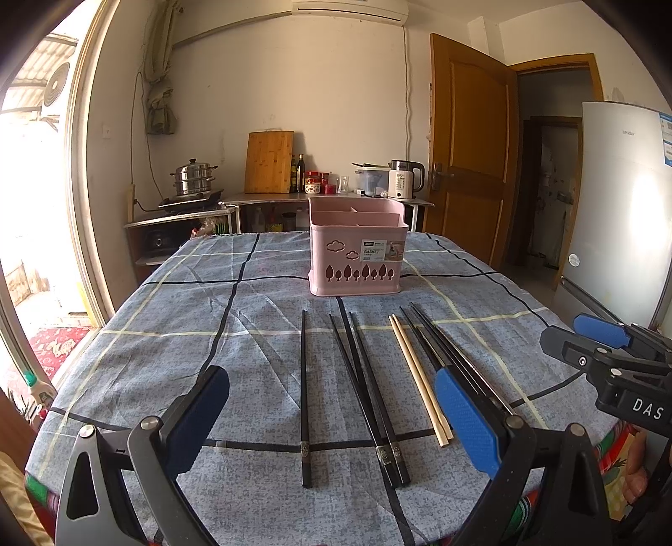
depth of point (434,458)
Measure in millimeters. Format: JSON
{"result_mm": 165}
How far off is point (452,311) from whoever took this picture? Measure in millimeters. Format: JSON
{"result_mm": 363}
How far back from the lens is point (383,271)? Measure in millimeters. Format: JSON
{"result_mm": 404}
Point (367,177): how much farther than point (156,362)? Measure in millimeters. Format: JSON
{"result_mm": 1263}
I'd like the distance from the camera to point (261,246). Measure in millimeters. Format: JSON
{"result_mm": 604}
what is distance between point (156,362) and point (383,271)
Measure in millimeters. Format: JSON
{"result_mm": 348}
